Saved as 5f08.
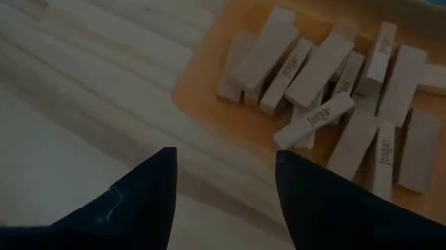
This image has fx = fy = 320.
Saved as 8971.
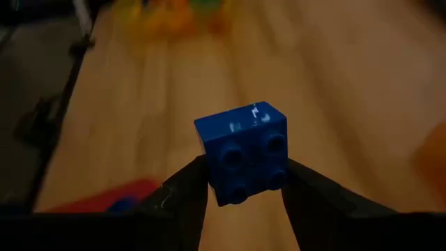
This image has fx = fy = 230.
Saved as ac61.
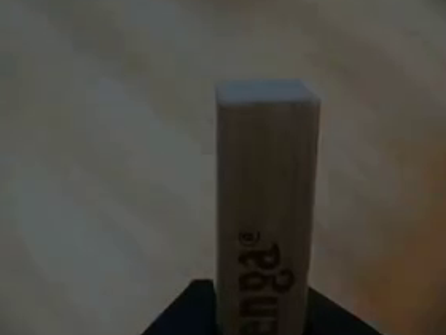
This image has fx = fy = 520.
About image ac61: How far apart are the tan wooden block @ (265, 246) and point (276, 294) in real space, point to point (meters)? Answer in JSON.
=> {"answer_m": 0.008}
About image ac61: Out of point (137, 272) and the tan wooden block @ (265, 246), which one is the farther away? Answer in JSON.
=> {"answer": "point (137, 272)"}
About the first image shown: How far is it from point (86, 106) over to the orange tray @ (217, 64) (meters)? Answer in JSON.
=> {"answer_m": 0.150}
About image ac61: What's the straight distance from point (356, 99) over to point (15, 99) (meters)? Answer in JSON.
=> {"answer_m": 0.154}
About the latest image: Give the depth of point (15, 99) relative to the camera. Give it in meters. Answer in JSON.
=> {"answer_m": 0.239}
